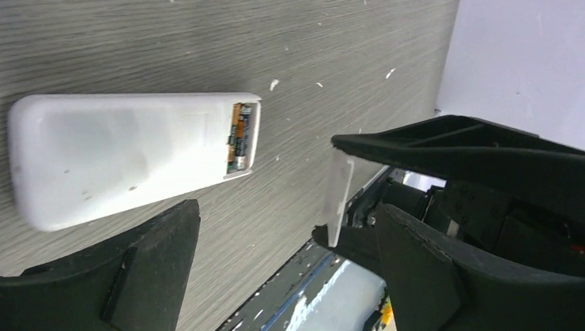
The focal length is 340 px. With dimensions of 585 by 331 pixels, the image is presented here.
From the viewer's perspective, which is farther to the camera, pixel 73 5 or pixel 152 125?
pixel 152 125

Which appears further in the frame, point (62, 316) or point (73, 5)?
point (73, 5)

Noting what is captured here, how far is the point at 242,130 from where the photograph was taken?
218 mm

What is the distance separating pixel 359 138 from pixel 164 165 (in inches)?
3.98

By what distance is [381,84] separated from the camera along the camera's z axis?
1.378ft

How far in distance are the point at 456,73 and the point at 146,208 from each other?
66.0cm

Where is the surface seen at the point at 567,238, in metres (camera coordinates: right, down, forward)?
(0.116, 0.031, 0.142)

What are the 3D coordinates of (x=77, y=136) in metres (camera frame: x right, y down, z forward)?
(-0.084, -0.011, 0.132)

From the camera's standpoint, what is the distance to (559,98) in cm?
59.0

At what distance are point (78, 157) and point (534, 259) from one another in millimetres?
197

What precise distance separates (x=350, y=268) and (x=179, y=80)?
0.447m

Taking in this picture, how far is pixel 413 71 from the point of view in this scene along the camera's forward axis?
509 millimetres

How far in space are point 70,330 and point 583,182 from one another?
6.10 inches

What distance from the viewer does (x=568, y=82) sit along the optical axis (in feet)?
1.884

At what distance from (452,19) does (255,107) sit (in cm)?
53.9

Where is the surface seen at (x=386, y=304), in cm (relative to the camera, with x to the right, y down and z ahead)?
(23.4, 34.4, 84.3)

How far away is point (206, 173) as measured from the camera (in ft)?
0.645

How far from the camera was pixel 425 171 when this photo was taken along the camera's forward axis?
0.519ft

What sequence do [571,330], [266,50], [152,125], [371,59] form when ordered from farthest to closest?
[371,59] → [266,50] → [152,125] → [571,330]

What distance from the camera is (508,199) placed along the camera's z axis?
163mm

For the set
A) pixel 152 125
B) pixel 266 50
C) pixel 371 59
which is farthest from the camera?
pixel 371 59

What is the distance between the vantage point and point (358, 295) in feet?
2.123

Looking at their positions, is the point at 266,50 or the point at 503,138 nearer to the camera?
the point at 503,138
